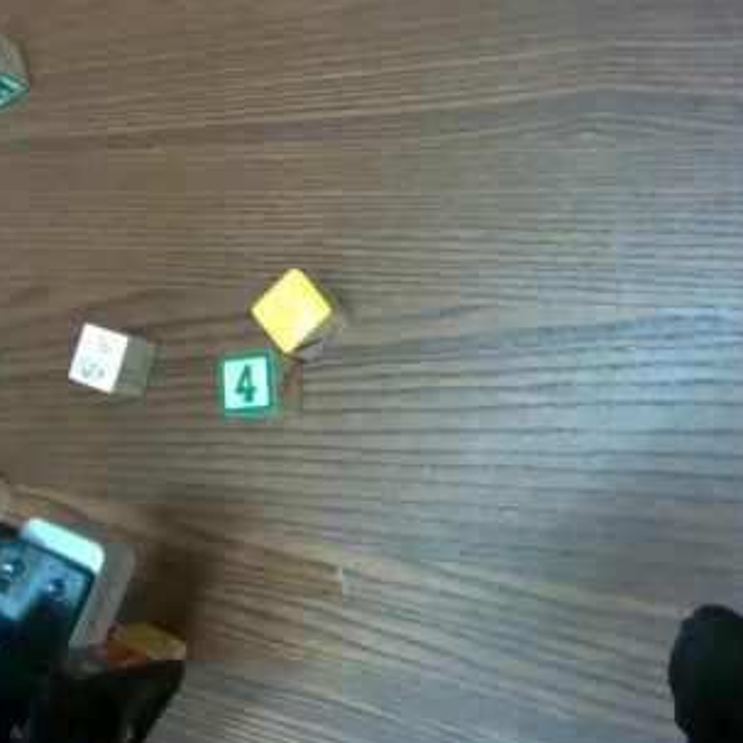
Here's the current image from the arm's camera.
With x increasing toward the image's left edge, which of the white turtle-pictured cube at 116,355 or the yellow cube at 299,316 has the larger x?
The white turtle-pictured cube
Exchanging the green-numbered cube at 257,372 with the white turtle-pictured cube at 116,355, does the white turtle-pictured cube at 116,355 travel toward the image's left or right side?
Right
